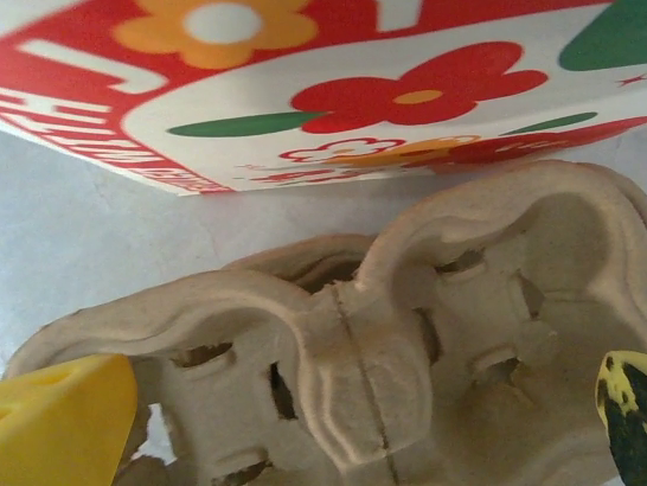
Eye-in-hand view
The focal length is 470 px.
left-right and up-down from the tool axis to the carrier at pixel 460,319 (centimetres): right: 3.8, down: 5.1
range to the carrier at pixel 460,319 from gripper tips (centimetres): 10.0
